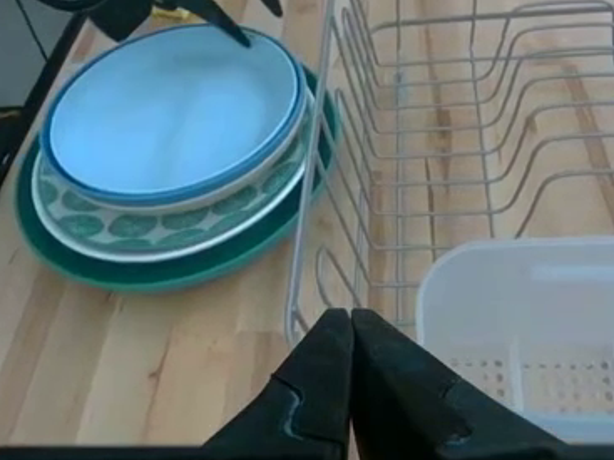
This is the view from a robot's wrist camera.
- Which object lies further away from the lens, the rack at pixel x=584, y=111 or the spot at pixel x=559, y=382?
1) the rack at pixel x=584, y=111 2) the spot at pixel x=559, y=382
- 1) the rack at pixel x=584, y=111
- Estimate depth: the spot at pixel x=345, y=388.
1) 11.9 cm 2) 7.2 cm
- 2) 7.2 cm
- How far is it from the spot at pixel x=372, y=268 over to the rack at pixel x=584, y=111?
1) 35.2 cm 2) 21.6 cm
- 2) 21.6 cm
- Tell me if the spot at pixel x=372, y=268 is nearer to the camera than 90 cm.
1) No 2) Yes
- 2) Yes
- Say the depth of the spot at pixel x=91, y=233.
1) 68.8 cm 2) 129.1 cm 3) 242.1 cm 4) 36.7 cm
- 4) 36.7 cm
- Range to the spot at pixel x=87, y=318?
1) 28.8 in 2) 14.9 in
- 2) 14.9 in
